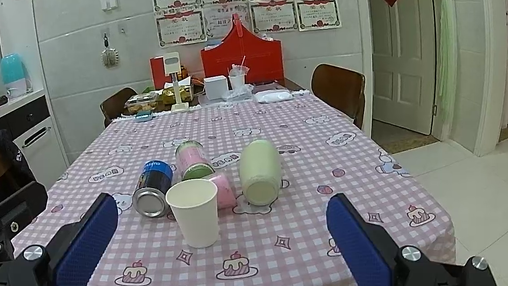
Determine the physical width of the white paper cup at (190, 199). about 2.4 in
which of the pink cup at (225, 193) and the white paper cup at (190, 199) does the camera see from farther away the pink cup
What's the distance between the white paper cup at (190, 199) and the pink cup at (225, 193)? about 3.4 in
